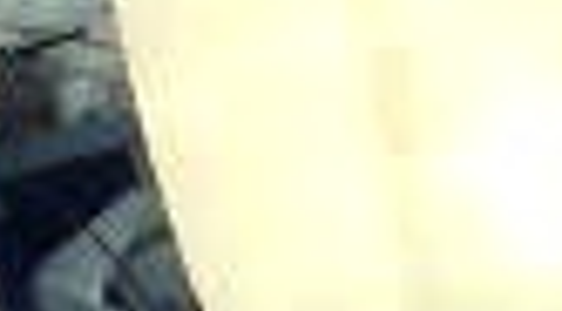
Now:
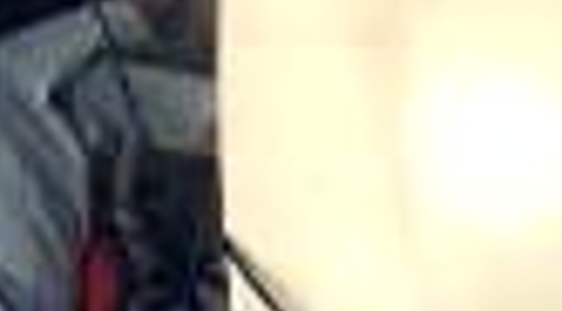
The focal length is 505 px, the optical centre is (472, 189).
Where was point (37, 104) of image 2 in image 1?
[95, 306]
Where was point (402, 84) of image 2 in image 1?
out of view
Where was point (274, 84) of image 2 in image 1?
out of view
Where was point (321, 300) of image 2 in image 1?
out of view
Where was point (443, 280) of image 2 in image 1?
out of view
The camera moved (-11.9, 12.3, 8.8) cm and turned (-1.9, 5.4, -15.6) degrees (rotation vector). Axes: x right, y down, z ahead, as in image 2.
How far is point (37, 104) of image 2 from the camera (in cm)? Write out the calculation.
Same point in image 1: (95, 306)
Lens distortion: too large to triangulate
Depth ≈ 66.7 cm
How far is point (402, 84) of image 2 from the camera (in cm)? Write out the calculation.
Same point in image 1: out of view, so can't triangulate
Depth ≈ 21.3 cm
